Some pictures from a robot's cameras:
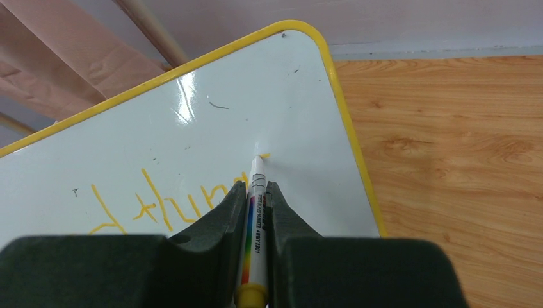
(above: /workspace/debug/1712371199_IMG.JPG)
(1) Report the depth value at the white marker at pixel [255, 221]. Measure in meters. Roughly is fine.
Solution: 0.10 metres.
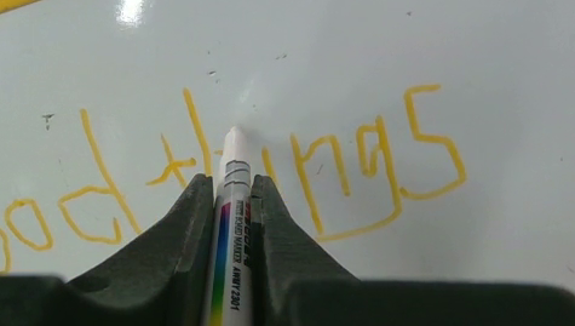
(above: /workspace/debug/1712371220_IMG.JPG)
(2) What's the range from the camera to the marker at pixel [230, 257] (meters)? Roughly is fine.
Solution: 0.10 metres.
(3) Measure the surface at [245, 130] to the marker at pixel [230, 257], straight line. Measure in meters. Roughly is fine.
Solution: 0.10 metres.
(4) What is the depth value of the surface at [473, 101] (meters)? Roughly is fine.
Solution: 0.19 metres.
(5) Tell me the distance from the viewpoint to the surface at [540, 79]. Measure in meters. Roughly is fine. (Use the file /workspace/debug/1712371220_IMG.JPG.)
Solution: 0.19 metres.
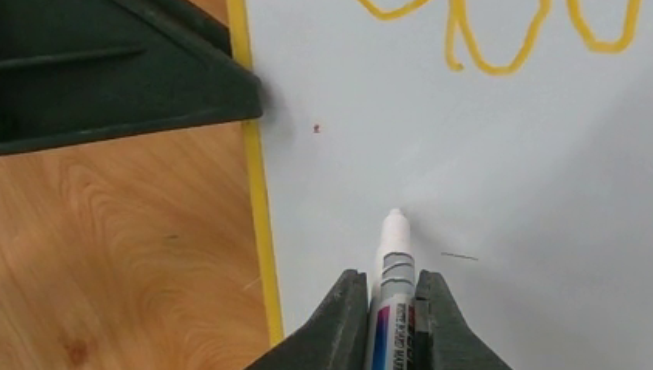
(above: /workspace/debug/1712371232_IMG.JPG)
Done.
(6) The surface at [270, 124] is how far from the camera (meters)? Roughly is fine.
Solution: 0.21 metres.
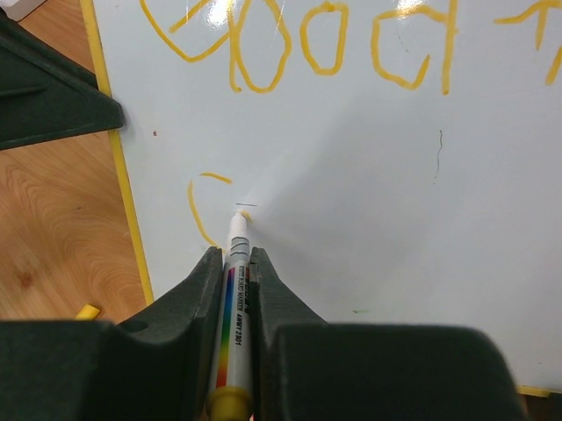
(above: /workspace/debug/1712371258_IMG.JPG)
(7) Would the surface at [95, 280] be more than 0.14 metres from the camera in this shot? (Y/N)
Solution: Y.
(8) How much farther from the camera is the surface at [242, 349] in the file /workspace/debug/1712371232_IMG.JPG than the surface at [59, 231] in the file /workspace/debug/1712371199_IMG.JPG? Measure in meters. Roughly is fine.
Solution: 0.11 metres.
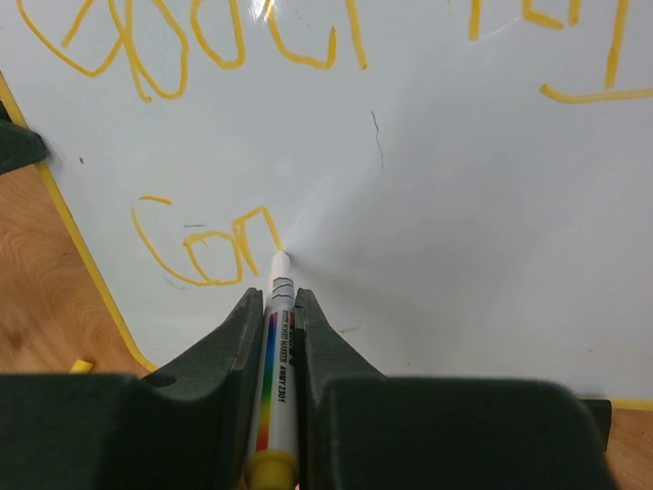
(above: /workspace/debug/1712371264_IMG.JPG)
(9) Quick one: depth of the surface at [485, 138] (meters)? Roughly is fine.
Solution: 0.16 metres.
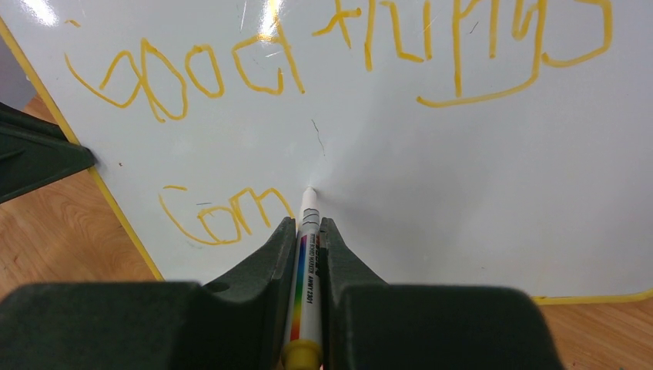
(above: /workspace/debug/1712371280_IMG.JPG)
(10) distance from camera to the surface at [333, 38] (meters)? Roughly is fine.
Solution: 0.16 metres.
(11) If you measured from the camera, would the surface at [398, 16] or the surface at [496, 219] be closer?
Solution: The surface at [398, 16].
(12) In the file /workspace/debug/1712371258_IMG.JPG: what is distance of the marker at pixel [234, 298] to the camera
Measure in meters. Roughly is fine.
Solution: 0.11 metres.
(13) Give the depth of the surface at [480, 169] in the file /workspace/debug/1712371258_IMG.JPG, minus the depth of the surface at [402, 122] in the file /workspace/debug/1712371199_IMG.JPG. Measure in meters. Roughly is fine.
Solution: -0.20 metres.
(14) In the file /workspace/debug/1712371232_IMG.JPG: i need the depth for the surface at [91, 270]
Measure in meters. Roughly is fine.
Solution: 0.39 metres.
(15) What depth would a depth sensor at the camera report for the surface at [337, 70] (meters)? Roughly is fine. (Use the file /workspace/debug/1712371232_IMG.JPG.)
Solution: 0.19 metres.
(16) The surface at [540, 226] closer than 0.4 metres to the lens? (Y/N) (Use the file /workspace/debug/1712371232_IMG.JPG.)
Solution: Y.
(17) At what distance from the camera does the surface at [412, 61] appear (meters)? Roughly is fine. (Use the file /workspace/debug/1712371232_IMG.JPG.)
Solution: 0.18 metres.
